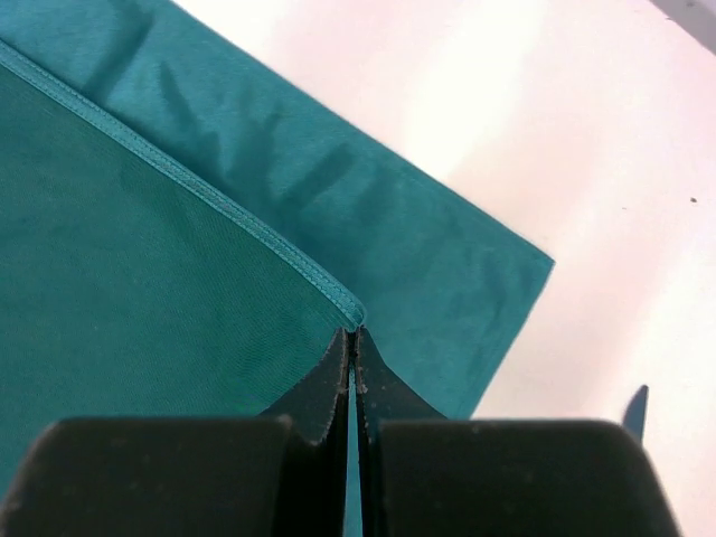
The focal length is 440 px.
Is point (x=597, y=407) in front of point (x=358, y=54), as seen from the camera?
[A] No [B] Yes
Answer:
A
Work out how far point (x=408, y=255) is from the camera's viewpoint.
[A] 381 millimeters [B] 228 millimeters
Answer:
B
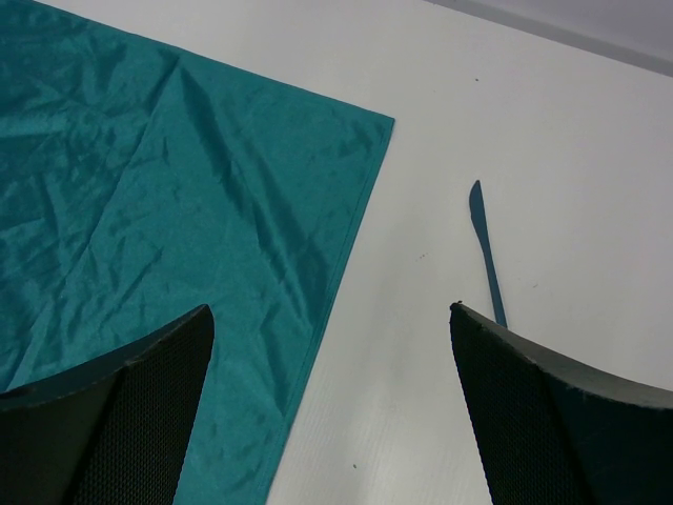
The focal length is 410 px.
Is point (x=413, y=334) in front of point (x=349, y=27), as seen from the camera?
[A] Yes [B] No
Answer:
A
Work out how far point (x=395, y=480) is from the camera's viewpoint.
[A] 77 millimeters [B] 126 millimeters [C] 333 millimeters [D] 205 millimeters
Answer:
C
